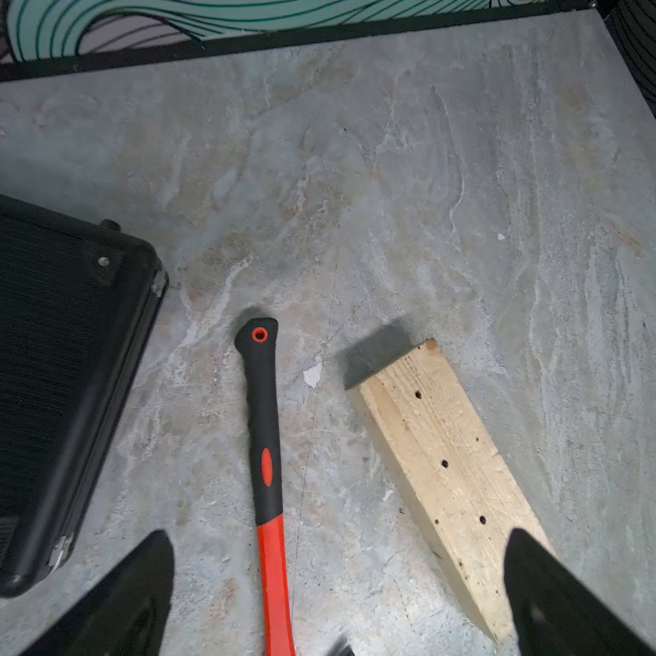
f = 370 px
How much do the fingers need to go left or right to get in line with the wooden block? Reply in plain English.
3.7 inches to the right to line up with the wooden block.
